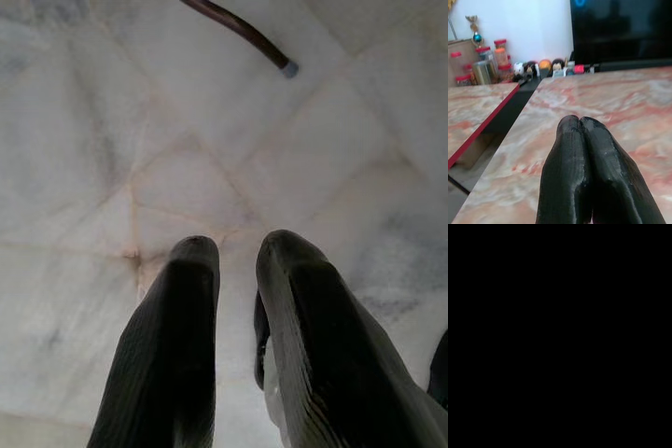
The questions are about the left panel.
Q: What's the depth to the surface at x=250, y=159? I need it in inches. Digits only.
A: 26.5
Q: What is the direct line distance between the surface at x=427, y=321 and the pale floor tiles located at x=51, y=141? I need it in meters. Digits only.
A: 0.748
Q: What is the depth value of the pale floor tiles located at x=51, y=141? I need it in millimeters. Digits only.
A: 725
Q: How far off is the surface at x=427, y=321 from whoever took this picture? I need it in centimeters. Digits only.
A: 63.4
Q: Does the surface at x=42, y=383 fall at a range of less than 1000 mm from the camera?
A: Yep
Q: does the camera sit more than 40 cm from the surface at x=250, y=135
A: Yep
